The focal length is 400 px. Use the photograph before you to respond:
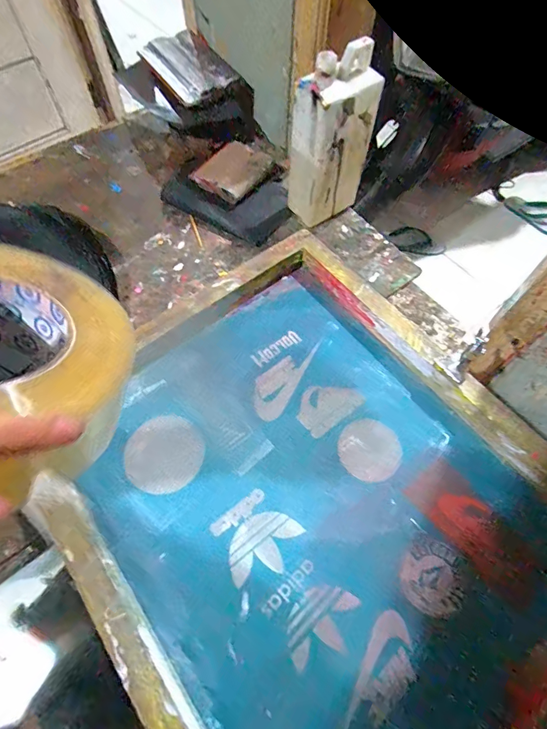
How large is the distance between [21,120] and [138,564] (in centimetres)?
155.4

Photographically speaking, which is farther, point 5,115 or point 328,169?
point 5,115

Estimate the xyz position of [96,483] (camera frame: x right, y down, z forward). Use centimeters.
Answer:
(-19.3, 12.9, 43.1)

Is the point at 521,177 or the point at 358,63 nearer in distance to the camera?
the point at 358,63

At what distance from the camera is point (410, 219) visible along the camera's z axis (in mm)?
1407

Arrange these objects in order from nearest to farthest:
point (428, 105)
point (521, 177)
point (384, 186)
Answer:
point (428, 105) → point (384, 186) → point (521, 177)

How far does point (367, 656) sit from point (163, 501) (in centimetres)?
24.8

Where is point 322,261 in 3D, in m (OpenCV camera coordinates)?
(0.068, -0.141, 0.544)

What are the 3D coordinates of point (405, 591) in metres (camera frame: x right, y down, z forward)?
(0.130, 0.224, 0.391)

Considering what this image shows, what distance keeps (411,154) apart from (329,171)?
0.93m

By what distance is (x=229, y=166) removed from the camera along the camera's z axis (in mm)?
645

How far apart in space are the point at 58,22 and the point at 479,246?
5.248ft

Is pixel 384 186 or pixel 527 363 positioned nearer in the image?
pixel 527 363

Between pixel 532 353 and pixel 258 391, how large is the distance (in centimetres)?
36.4

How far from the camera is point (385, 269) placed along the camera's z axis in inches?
22.89

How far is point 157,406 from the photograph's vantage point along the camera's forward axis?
0.48m

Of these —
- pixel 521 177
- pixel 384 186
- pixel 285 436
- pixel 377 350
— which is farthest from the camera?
pixel 521 177

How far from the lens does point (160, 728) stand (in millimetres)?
318

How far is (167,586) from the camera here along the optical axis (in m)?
0.40

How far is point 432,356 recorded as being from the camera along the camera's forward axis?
47.0cm

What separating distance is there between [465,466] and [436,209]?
1.19 meters

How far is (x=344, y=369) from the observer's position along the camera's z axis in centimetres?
50.4

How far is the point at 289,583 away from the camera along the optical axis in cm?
39.6
